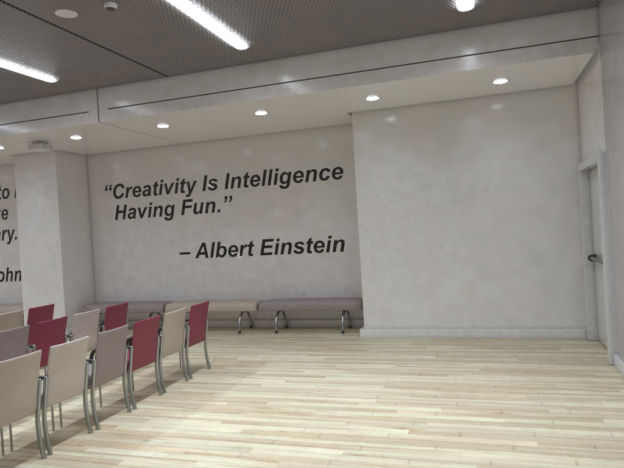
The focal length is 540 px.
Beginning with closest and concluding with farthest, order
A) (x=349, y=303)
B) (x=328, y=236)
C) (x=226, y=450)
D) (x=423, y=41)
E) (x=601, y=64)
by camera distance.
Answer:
(x=226, y=450)
(x=601, y=64)
(x=423, y=41)
(x=349, y=303)
(x=328, y=236)

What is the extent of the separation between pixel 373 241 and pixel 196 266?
3.72 meters

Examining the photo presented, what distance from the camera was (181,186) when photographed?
1033cm

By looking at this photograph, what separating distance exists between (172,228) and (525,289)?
21.1 feet

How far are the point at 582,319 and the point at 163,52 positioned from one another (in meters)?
6.61

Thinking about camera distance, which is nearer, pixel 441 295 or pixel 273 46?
pixel 273 46

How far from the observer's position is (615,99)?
5456 millimetres

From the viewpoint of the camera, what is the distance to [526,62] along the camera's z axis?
6.23 metres

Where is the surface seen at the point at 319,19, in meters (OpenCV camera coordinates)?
(0.08, -2.34, 5.89)

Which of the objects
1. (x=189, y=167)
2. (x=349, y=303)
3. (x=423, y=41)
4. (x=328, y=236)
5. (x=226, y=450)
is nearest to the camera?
(x=226, y=450)

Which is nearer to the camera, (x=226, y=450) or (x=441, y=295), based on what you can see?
(x=226, y=450)

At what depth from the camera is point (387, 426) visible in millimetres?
4636

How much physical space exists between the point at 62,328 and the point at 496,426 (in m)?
4.77

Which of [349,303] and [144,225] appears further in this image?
[144,225]

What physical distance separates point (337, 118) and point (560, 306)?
4388mm

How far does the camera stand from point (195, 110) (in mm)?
7640

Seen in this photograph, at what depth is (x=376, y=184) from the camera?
8.33 m

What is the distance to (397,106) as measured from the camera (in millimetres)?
8129

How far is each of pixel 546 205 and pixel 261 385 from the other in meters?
4.67

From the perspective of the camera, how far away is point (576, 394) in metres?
5.16

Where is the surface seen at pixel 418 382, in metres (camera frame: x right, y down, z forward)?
(1.16, 1.60, 5.86)

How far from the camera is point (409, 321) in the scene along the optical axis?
27.0 feet

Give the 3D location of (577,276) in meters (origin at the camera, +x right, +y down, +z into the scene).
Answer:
(3.70, 0.58, 7.51)
